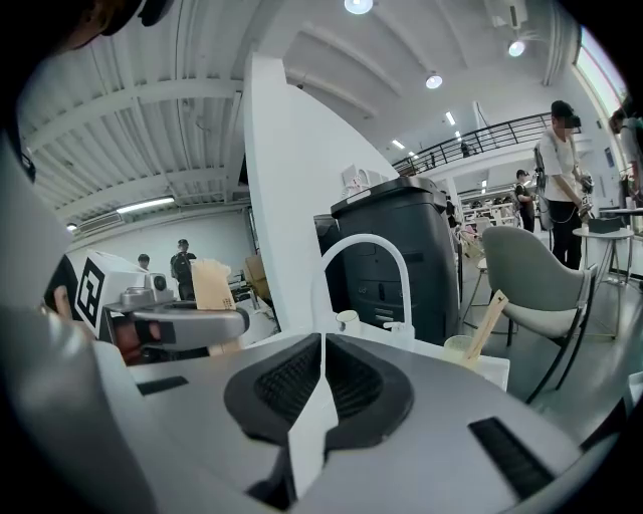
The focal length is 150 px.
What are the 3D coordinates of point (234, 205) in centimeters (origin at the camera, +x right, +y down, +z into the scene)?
(-218.4, -130.7, 329.3)

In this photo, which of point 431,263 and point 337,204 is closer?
point 431,263

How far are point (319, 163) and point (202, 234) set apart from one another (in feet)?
9.992

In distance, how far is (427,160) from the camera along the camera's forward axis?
416.7cm

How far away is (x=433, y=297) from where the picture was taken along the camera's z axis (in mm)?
544

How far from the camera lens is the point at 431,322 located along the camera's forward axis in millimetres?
554

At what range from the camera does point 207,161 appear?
186.6 cm

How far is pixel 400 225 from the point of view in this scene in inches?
22.92

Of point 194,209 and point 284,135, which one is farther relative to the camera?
point 194,209

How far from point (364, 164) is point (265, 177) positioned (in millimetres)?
2371

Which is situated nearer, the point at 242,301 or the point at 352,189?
the point at 352,189

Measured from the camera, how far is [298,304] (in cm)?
66.7

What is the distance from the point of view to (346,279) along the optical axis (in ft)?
2.912

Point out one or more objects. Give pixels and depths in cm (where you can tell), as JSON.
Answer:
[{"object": "arching white faucet", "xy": [406, 286], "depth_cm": 29.4}, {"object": "pale cup", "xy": [462, 350]}]

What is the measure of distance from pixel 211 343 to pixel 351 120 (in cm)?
621.0

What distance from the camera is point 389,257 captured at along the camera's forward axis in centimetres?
64.0

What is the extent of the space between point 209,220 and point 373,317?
3.947 meters

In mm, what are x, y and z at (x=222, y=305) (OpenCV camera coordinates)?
(-95, 44, 124)
